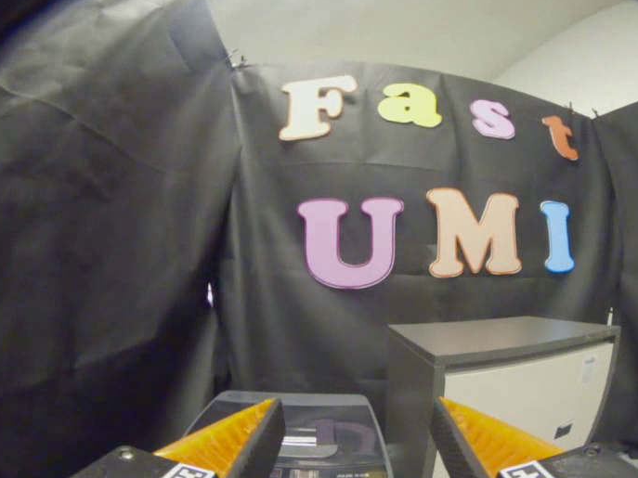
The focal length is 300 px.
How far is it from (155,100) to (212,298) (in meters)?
0.599

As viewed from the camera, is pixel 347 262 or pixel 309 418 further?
pixel 347 262

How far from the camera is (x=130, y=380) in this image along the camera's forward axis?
430mm

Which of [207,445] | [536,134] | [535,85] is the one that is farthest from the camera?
[535,85]

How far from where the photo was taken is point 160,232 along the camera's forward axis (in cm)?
59.2

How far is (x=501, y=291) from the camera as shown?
0.787 m

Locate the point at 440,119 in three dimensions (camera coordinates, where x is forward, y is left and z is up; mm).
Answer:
(910, -388, 486)

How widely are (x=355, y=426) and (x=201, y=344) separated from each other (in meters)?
0.444

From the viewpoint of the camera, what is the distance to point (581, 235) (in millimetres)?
835

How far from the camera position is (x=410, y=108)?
917mm

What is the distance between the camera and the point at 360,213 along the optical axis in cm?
83.6

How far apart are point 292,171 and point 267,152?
10.7 centimetres

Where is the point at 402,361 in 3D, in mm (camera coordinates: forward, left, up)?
(448, -134, -230)

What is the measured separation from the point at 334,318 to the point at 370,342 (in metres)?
0.123

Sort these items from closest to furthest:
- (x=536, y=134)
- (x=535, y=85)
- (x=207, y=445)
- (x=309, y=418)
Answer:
(x=207, y=445), (x=309, y=418), (x=536, y=134), (x=535, y=85)

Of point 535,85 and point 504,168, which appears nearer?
point 504,168

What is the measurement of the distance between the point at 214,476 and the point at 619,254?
1507 millimetres

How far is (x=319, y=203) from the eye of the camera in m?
0.842

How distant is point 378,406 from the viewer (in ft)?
2.379

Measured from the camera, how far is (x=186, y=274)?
663 millimetres

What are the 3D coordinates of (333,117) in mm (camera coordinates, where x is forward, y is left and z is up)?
(900, -32, 446)

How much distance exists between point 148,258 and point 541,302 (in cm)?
111.1

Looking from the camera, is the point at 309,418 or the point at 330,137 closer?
the point at 309,418
